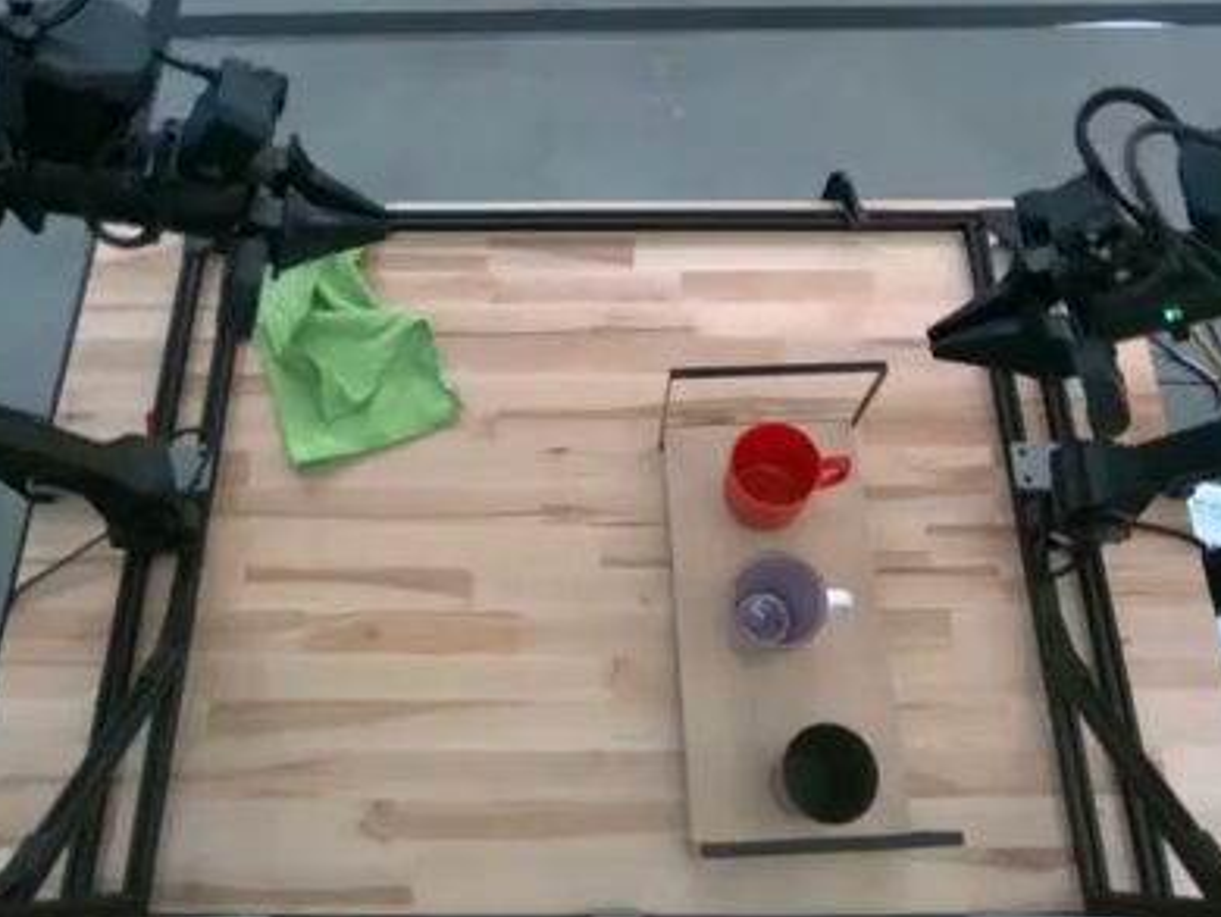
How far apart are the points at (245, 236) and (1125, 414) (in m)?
0.492
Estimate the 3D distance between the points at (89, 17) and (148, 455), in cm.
50.7
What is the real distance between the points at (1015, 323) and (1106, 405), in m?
0.080
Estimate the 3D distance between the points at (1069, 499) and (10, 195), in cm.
85.7
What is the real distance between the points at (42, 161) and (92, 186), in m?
0.027
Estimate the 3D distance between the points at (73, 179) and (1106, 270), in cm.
56.8
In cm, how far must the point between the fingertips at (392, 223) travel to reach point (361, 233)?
2.4
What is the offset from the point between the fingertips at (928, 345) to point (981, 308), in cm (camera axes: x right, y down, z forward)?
2.9, -2.4, -1.4
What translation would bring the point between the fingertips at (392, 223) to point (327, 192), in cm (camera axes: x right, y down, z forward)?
-3.8, -1.7, -1.8
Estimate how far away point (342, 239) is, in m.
0.621
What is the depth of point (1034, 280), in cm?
62.1
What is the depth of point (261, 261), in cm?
54.3
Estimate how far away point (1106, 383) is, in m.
0.530
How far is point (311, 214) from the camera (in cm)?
59.6
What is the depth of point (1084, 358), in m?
0.541
